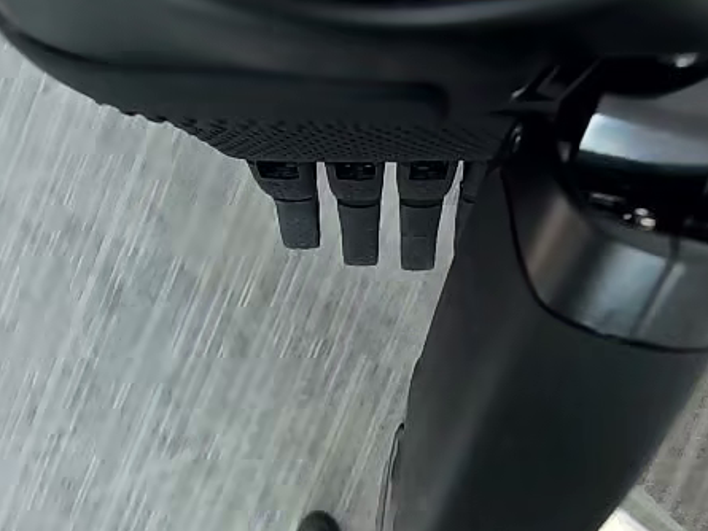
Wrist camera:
The point at x=657, y=264 lies at roughly 50 mm from the camera.
Comparing how far the point at x=304, y=104 and the point at x=101, y=352 are from the camera, the nearer is the point at x=304, y=104.
Taking the point at x=471, y=352 as the reference, the point at x=239, y=395 is farther away by 563 mm.
The distance between the lens and the point at x=638, y=441 is 66 mm.
The point at x=657, y=264 lies at a distance from the point at x=471, y=352 of about 27 mm.
The z-distance from the camera to the point at x=309, y=37 is 51 mm.
The point at x=638, y=441 and the point at x=309, y=37 are 69 mm apart.
